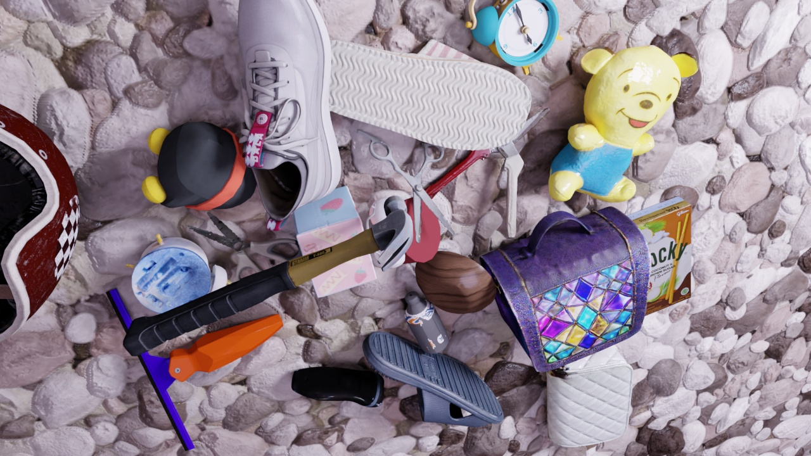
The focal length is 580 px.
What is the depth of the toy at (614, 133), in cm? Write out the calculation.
Edge pixels: (647, 45), (602, 201)
True span across the line of sight: about 21.1 cm
Span in pixels = sqrt((647 - 602)^2 + (201 - 45)^2) = 162 px
Depth = focal length * true span / span in pixels = 580 * 21.1 / 162 = 75.5 cm
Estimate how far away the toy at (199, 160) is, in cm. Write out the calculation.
Edge pixels: (141, 184), (256, 184)
True span across the line of sight: about 12.8 cm
Span in pixels = 256 - 141 = 115 px
Depth = focal length * true span / span in pixels = 580 * 12.8 / 115 = 64.6 cm
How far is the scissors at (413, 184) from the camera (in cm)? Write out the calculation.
Edge pixels: (359, 129), (418, 241)
True span across the line of sight: about 15.5 cm
Span in pixels = sqrt((418 - 359)^2 + (241 - 129)^2) = 127 px
Depth = focal length * true span / span in pixels = 580 * 15.5 / 127 = 70.8 cm
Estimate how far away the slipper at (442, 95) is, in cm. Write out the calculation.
Edge pixels: (329, 86), (528, 115)
True span across the line of sight: about 23.7 cm
Span in pixels = sqrt((528 - 329)^2 + (115 - 86)^2) = 201 px
Depth = focal length * true span / span in pixels = 580 * 23.7 / 201 = 68.4 cm
